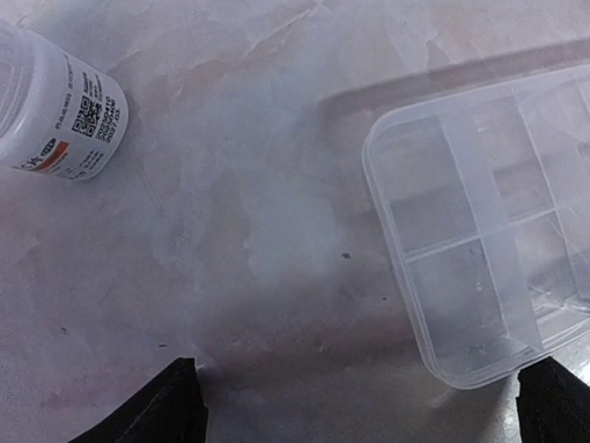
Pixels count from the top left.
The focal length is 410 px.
Input: What is the Euclidean distance from the gripper fingertips to the small white bottle at (54, 111) in centimeters? Format: JSON
Output: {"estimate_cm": 10}
